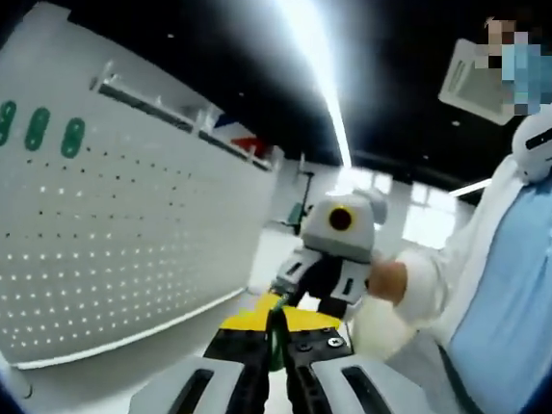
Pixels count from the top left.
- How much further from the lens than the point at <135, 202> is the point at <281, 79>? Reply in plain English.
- Around 216.6 centimeters, I think.
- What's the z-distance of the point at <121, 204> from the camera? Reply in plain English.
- Looks like 21.5 centimeters.
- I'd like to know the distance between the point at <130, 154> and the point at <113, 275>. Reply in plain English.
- 17.3 centimeters
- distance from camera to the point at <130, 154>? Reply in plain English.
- Estimated at 21.0 centimeters.
